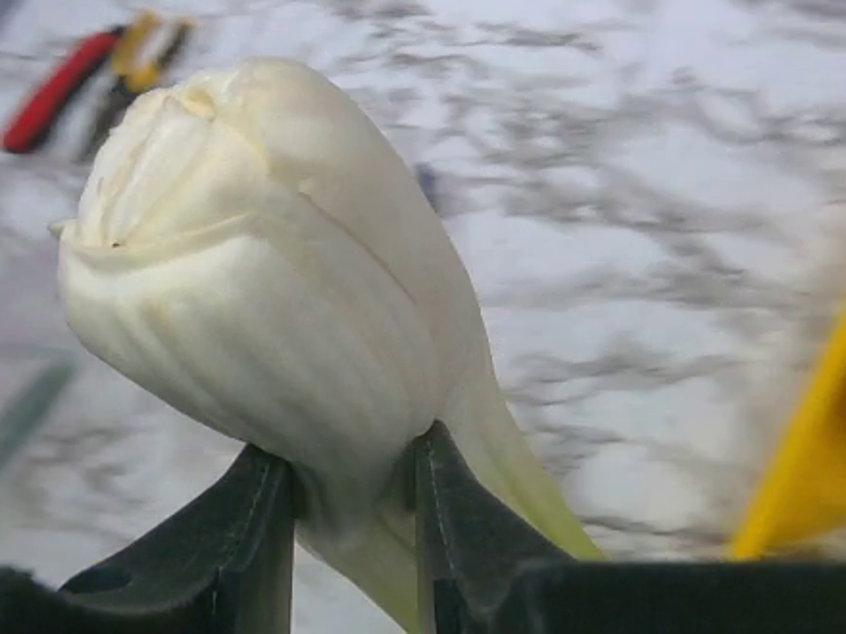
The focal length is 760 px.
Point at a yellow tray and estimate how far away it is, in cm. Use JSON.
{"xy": [825, 479], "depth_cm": 39.0}
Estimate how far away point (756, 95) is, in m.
0.506
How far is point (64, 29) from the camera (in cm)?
72.3
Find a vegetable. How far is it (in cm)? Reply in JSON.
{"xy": [262, 268], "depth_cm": 10.4}
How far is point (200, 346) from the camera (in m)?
0.106
